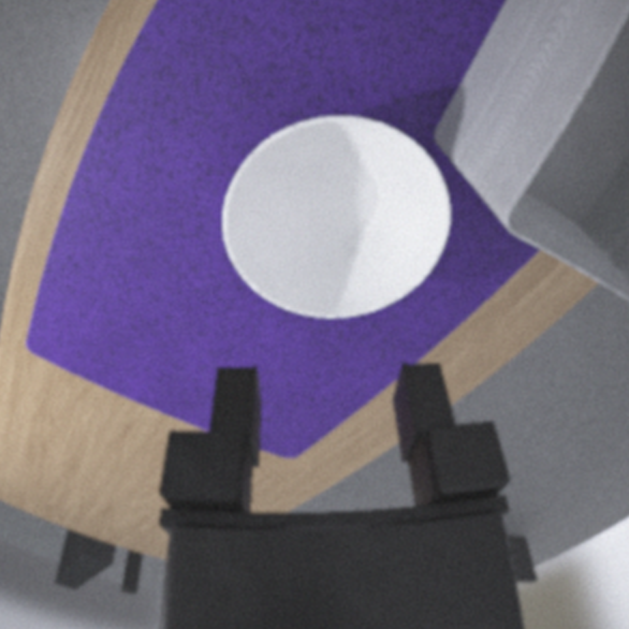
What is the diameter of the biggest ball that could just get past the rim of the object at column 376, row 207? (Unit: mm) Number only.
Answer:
158
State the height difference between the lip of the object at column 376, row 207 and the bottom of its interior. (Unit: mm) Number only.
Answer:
48
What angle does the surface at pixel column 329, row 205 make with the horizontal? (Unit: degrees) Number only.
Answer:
0
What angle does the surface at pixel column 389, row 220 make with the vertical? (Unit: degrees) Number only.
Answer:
58
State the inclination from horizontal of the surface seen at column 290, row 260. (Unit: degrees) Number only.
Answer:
39
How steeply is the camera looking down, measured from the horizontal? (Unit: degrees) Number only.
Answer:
49
